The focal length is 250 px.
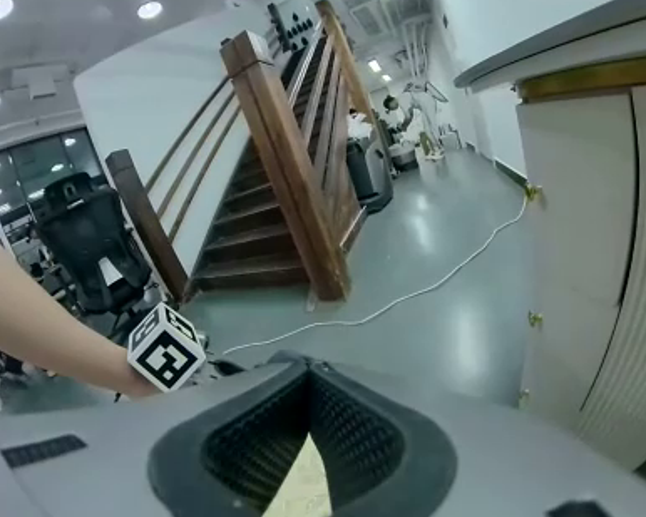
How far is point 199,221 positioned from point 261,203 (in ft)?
2.049

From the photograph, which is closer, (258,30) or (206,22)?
(206,22)

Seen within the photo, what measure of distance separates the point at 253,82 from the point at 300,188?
48.2cm

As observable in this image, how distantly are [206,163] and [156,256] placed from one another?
108.3 centimetres

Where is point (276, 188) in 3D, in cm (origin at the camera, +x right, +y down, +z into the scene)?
(-20.1, -30.8, 107.9)

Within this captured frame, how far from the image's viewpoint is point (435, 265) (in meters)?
1.259

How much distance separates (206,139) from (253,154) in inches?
20.94

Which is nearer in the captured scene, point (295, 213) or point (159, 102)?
point (295, 213)

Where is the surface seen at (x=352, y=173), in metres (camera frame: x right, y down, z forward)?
(0.261, -0.746, 2.155)

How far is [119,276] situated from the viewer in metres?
1.277

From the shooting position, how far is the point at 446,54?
279.6 cm

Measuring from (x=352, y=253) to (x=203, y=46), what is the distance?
3057 mm

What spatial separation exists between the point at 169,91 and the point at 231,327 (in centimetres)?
230.6

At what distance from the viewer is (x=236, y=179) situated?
2.448 m

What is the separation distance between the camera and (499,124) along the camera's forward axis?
1856mm

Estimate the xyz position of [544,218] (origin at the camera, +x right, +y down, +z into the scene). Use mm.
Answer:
(302, -50, 285)

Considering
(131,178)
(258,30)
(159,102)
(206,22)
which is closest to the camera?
(131,178)

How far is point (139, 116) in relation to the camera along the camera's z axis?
1695 millimetres

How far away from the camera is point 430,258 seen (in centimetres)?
132.3

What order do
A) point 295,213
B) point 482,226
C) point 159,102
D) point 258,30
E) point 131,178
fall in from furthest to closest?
1. point 258,30
2. point 159,102
3. point 131,178
4. point 482,226
5. point 295,213

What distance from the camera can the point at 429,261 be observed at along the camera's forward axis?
1304mm

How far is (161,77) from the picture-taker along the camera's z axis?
6.090 feet
